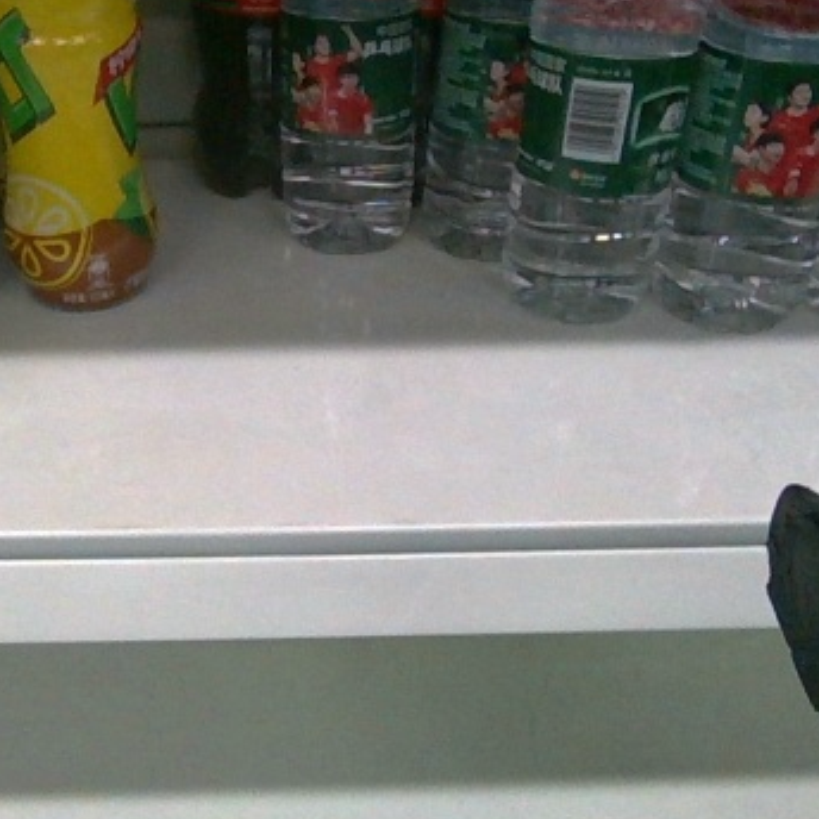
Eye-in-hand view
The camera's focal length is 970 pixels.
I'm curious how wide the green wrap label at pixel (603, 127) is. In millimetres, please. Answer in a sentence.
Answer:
The green wrap label at pixel (603, 127) is approximately 59 mm in width.
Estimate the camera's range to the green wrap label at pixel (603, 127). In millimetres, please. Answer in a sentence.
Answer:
The estimated depth of the green wrap label at pixel (603, 127) from the camera is 363 mm.
